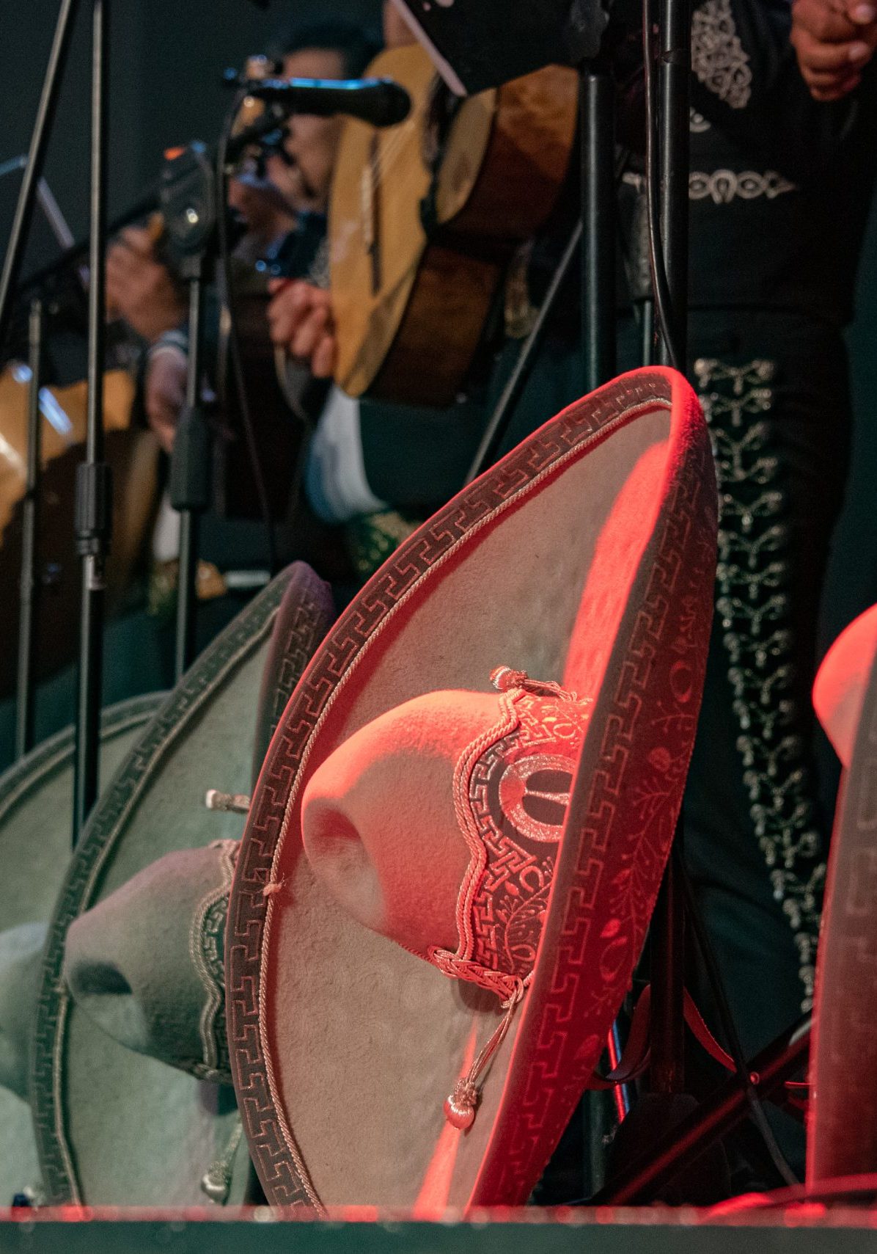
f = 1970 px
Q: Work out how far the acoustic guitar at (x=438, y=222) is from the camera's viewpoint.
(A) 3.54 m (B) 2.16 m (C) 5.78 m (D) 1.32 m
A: B
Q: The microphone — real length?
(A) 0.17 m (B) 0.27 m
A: A
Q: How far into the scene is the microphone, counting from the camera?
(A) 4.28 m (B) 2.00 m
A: B
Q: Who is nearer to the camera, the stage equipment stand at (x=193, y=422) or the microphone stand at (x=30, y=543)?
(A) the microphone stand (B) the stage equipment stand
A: B
